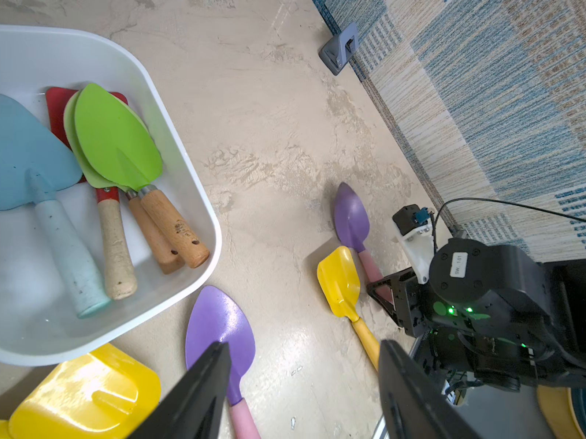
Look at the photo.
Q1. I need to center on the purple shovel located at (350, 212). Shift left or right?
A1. right

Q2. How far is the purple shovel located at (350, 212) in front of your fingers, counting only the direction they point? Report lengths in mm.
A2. 305

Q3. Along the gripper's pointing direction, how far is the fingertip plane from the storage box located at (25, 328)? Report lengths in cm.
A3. 7.3

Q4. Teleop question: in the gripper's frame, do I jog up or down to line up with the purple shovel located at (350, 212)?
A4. down

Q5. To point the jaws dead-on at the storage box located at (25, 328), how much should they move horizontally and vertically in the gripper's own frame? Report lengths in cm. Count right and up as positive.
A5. [-22.3, -7.7]

